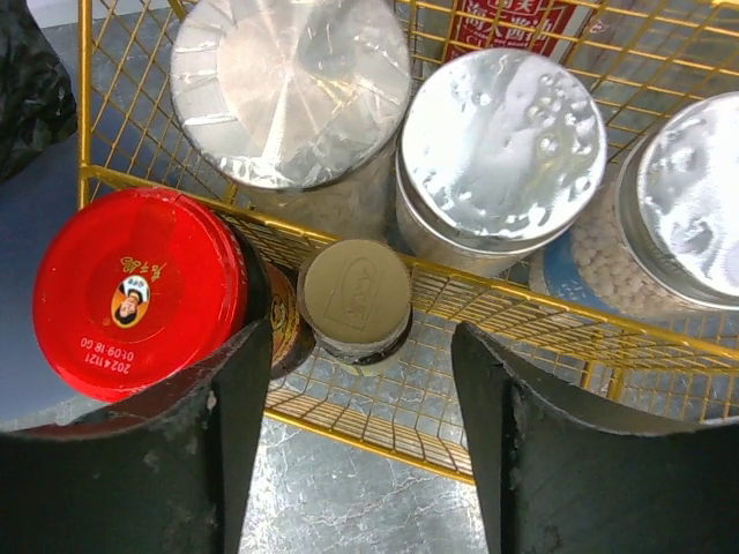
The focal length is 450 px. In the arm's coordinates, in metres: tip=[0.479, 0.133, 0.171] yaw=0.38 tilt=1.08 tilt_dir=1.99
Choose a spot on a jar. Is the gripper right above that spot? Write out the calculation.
Jar: pixel (291, 91)
Where the gripper would land: (360, 332)
Error right in the picture ~ -0.015 m
Error up in the picture ~ 0.062 m
Picture right, in the arm's axes = (cos(yaw), sin(yaw)) = (cos(0.38), sin(0.38)) = (0.929, 0.371)
Picture up, in the arm's axes = (-sin(yaw), cos(yaw)) = (-0.371, 0.929)
Move = error right * picture right + error up * picture up = -0.015 * (0.929, 0.371) + 0.062 * (-0.371, 0.929) = (-0.037, 0.052) m
Target = tip + move = (0.479, 0.133) + (-0.037, 0.052) = (0.442, 0.185) m
Distance to move = sqrt((-0.037)**2 + 0.052**2) = 0.064 m
Lined up (within 0.02 m)? 0.064 >= 0.02, so no
